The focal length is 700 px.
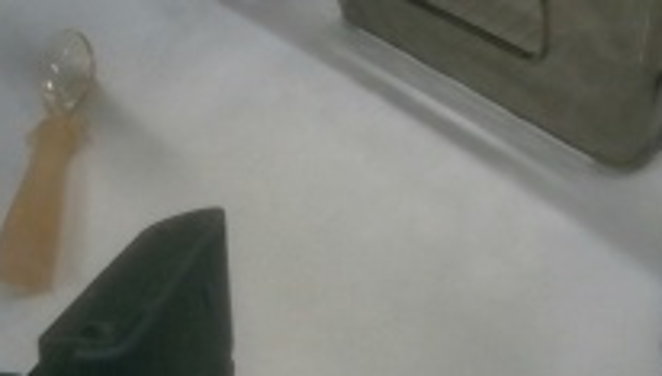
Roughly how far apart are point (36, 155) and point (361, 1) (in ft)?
0.46

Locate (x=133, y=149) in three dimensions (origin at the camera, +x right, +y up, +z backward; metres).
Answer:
(-0.077, 0.015, -0.283)

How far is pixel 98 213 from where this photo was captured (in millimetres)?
263

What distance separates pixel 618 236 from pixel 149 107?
0.19 meters

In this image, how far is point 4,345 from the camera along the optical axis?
233 mm

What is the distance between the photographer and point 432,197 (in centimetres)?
23.2

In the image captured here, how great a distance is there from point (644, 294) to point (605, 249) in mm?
18

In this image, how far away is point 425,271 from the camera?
0.21m

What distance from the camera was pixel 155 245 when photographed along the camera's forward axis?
3.42 inches

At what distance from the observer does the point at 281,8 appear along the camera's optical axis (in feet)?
1.06

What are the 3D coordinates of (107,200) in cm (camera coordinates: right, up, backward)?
(-8.2, -0.5, -26.7)

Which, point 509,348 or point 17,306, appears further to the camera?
point 17,306

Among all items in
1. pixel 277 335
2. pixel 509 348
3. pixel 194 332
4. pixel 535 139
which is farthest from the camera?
pixel 535 139

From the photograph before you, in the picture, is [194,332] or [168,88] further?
[168,88]

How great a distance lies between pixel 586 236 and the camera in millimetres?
208

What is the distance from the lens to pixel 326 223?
0.772 ft

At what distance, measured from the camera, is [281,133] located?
0.884ft

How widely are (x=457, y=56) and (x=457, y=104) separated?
1.8 cm

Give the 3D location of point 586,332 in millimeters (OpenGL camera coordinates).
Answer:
(71, -40, -189)

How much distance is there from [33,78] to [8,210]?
0.08m

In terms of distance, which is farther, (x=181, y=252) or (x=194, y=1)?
(x=194, y=1)

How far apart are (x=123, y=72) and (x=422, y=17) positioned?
0.14 m

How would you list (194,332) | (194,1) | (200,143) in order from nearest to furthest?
(194,332)
(200,143)
(194,1)
